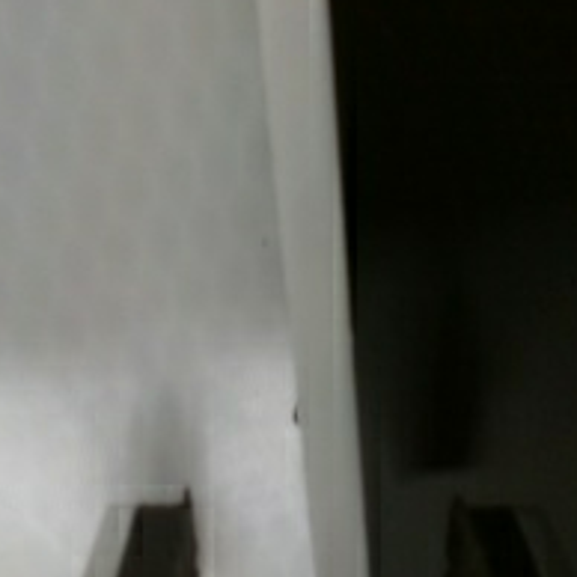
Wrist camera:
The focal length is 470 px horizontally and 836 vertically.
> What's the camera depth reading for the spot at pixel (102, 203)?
~7.7 centimeters
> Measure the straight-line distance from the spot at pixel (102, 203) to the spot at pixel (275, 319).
~3.1 centimeters
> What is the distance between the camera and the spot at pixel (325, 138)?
~7.4 centimeters
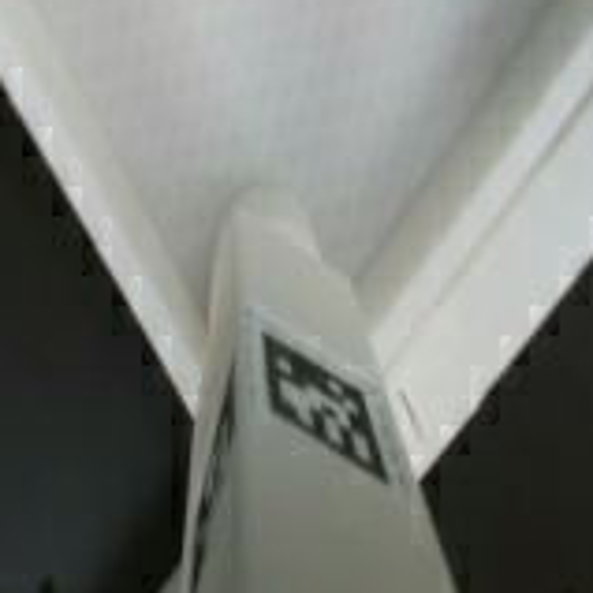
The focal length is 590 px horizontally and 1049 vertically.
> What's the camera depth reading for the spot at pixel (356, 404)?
~10.3 centimeters
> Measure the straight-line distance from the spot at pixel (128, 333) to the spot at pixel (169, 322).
~3.5 centimeters
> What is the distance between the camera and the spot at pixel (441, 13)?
~17.4 centimeters
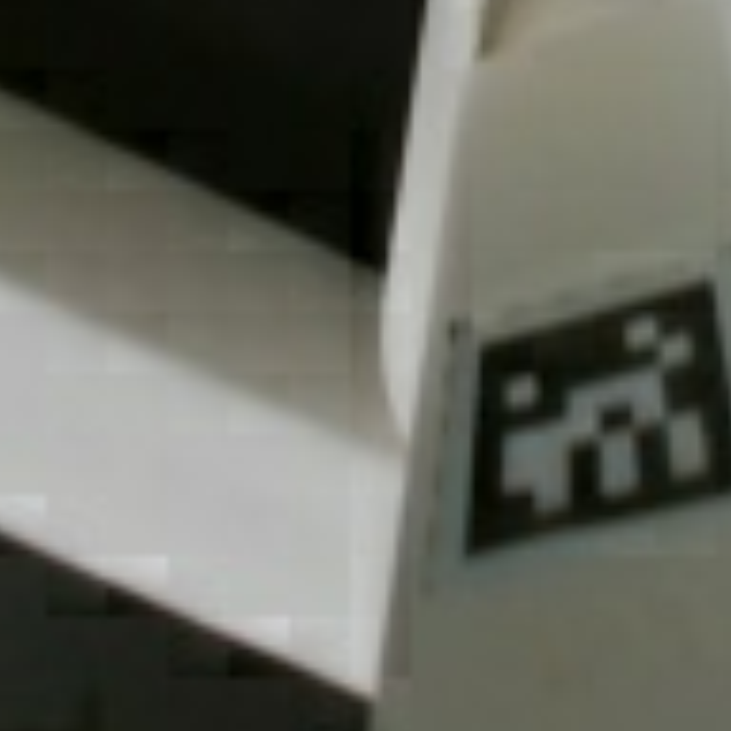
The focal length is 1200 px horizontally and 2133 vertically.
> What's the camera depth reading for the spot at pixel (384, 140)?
~17.9 centimeters
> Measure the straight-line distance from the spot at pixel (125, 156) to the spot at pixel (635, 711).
~12.5 centimeters
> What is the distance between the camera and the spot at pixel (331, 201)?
~18.3 centimeters
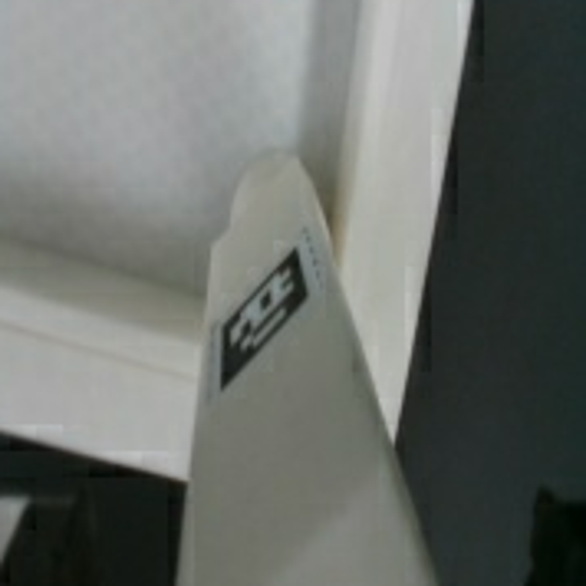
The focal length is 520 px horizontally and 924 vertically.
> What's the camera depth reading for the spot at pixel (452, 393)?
~20.8 centimeters
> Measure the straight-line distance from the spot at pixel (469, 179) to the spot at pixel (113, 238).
~12.9 centimeters
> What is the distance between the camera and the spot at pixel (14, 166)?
~17.5 centimeters
